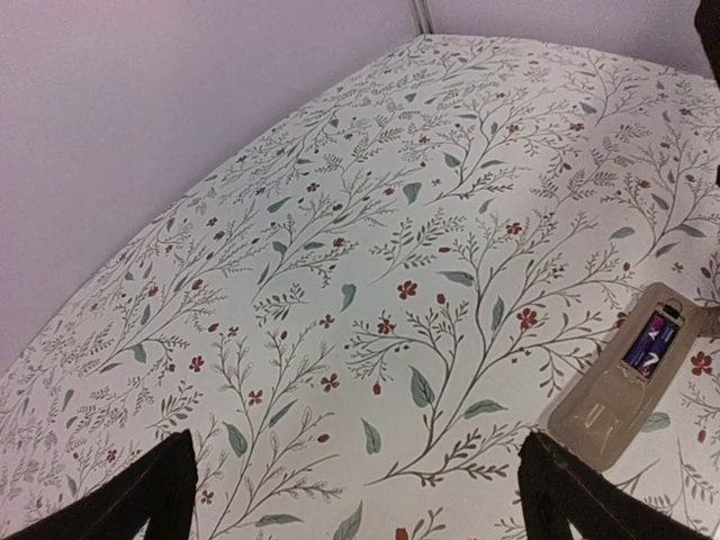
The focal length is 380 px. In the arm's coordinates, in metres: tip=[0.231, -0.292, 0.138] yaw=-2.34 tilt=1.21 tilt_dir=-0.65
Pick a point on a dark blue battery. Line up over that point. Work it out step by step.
Dark blue battery: pixel (650, 331)
Going straight down, the gripper lands at: (428, 508)
Offset right in the picture ≈ 0.153 m
Offset up in the picture ≈ 0.072 m
Picture right, in the arm's axes = (cos(yaw), sin(yaw)) = (cos(-2.34), sin(-2.34)) = (-0.696, -0.718)
Picture up, in the arm's axes = (-sin(yaw), cos(yaw)) = (0.718, -0.696)
Move = offset right · picture right + offset up · picture up = 0.153 · (-0.696, -0.718) + 0.072 · (0.718, -0.696) = (-0.055, -0.160) m
New position = tip + move = (0.231, -0.292) + (-0.055, -0.160) = (0.176, -0.452) m
Length of the move = √((-0.055)² + (-0.160)²) = 0.169 m
Already lined up (within 0.02 m)? 0.169 ≥ 0.02, so no
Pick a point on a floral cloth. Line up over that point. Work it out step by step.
Floral cloth: pixel (374, 300)
Going straight down, the gripper lands at: (428, 508)
Offset right in the picture ≈ -0.030 m
Offset up in the picture ≈ 0.159 m
Picture right, in the arm's axes = (cos(yaw), sin(yaw)) = (cos(-2.34), sin(-2.34)) = (-0.696, -0.718)
Picture up, in the arm's axes = (-sin(yaw), cos(yaw)) = (0.718, -0.696)
Move = offset right · picture right + offset up · picture up = -0.030 · (-0.696, -0.718) + 0.159 · (0.718, -0.696) = (0.135, -0.089) m
New position = tip + move = (0.231, -0.292) + (0.135, -0.089) = (0.366, -0.381) m
Length of the move = √(0.135² + (-0.089)²) = 0.162 m
Already lined up (within 0.02 m)? 0.162 ≥ 0.02, so no
